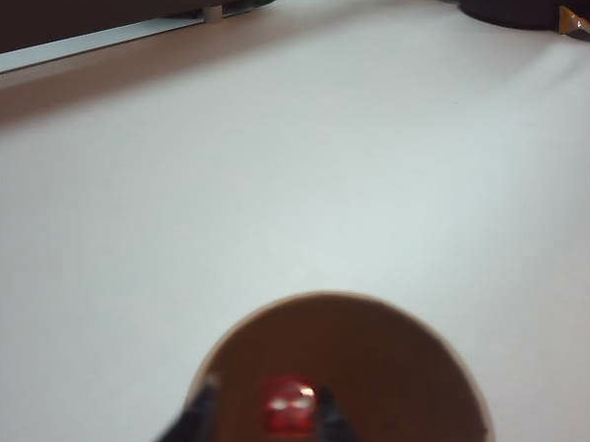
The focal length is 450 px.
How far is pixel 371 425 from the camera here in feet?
0.492

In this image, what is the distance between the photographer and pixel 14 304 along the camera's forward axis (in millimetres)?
242

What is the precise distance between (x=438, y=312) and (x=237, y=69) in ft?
1.089

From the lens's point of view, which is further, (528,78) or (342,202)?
(528,78)

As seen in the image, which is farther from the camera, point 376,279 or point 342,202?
point 342,202

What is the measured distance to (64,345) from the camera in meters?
0.224

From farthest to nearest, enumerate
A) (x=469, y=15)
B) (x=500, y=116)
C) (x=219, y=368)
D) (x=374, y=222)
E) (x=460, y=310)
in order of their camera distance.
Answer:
1. (x=469, y=15)
2. (x=500, y=116)
3. (x=374, y=222)
4. (x=460, y=310)
5. (x=219, y=368)

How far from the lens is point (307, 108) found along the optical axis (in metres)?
0.412

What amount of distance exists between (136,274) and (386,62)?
0.367 metres

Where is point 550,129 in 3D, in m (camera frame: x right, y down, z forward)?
(0.230, -0.083, 0.401)

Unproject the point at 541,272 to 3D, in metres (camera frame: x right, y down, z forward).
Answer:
(0.150, 0.031, 0.270)

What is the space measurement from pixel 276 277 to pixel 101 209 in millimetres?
129

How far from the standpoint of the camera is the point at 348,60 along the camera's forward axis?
0.496 metres

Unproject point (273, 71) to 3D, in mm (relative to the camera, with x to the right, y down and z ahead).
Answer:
(-22, -154, 467)

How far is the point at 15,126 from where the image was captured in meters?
0.370

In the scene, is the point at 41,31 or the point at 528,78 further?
the point at 528,78

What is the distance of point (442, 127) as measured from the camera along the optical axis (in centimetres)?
39.7

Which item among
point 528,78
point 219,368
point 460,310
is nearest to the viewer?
point 219,368

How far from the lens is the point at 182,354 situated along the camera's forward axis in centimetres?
22.2

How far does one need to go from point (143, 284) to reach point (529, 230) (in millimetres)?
247

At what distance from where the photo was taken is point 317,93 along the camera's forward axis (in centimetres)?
43.5

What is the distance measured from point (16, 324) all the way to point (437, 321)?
0.218 m

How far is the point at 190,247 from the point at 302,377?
0.149 m
